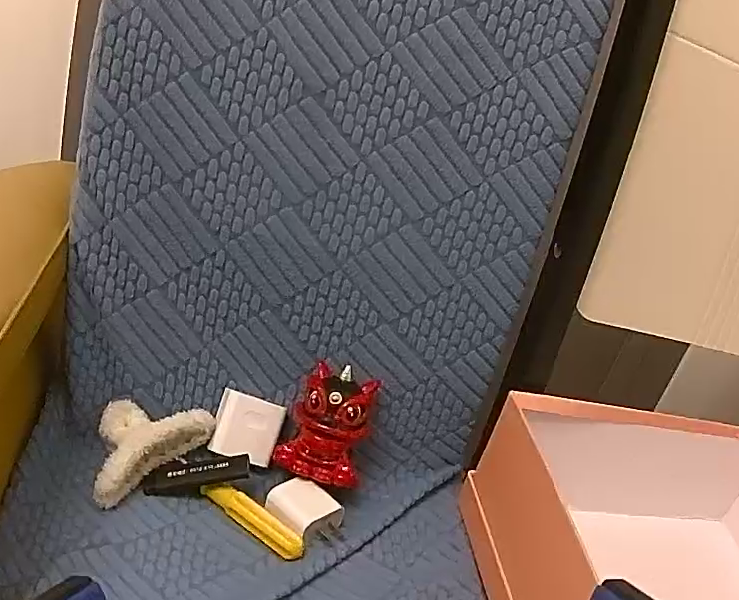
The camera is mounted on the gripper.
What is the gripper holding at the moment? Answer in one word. Nothing
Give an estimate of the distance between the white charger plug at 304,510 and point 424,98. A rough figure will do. 0.33 metres or so.
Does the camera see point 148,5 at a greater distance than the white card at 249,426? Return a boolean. False
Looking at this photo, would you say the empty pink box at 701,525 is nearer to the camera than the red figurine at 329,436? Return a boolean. False
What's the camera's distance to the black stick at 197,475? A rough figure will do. I'd estimate 0.58 metres.
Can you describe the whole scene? A few small items, including a shiny red horned figurine, white charger-like blocks, a fuzzy cream-coloured item, a black bar and a yellow-handled tool, lie together on blue quilted fabric. An open, salmon-pink box stands to the right. Part of a mustard-coloured surface shows on the left.
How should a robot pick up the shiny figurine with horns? Gently, around its body, avoiding the horns
